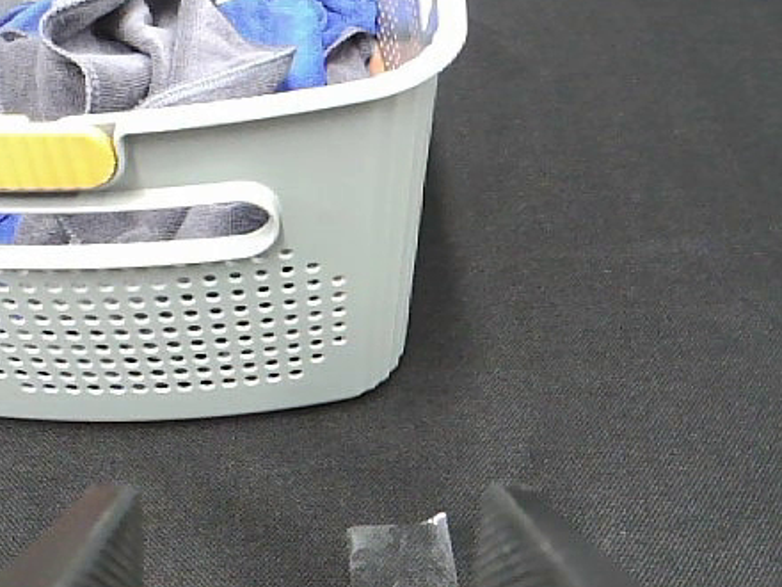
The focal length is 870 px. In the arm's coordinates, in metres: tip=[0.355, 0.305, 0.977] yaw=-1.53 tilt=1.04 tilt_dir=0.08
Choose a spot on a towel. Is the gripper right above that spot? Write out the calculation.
Towel: at (144, 29)
Where the gripper would land: below the picture
Offset right in the picture ≈ -0.079 m
Offset up in the picture ≈ 0.303 m
Picture right, in the arm's axes = (cos(yaw), sin(yaw)) = (cos(-1.53), sin(-1.53)) = (0.041, -0.999)
Picture up, in the arm's axes = (-sin(yaw), cos(yaw)) = (0.999, 0.041)
Move = offset right · picture right + offset up · picture up = -0.079 · (0.041, -0.999) + 0.303 · (0.999, 0.041) = (0.299, 0.091) m
New position = tip + move = (0.355, 0.305) + (0.299, 0.091) = (0.654, 0.396) m
Distance to move = √(0.299² + 0.091²) = 0.313 m
Lined up (within 0.02 m)? 0.313 ≥ 0.02, so no
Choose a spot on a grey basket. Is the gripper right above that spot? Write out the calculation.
Grey basket: at (191, 312)
Where the gripper would land: below the picture
Offset right in the picture ≈ -0.054 m
Offset up in the picture ≈ 0.175 m
Picture right, in the arm's axes = (cos(yaw), sin(yaw)) = (cos(-1.53), sin(-1.53)) = (0.041, -0.999)
Picture up, in the arm's axes = (-sin(yaw), cos(yaw)) = (0.999, 0.041)
Move = offset right · picture right + offset up · picture up = -0.054 · (0.041, -0.999) + 0.175 · (0.999, 0.041) = (0.173, 0.061) m
New position = tip + move = (0.355, 0.305) + (0.173, 0.061) = (0.528, 0.366) m
Distance to move = √(0.173² + 0.061²) = 0.183 m
Lined up (within 0.02 m)? 0.183 ≥ 0.02, so no
